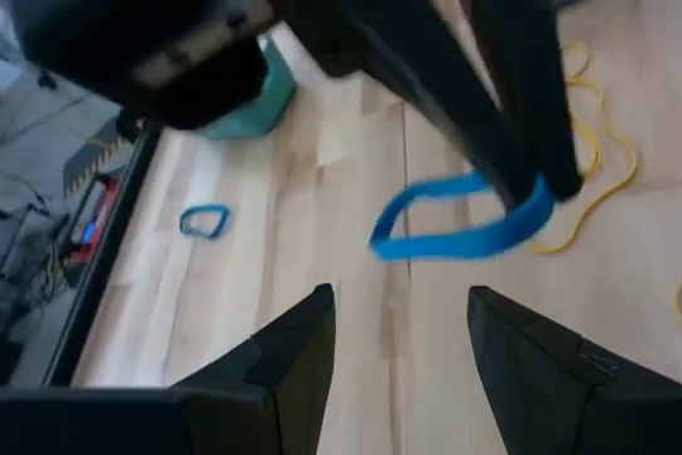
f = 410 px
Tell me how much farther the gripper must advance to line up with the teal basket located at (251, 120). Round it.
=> Still 33 cm.
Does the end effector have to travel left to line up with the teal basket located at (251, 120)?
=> yes
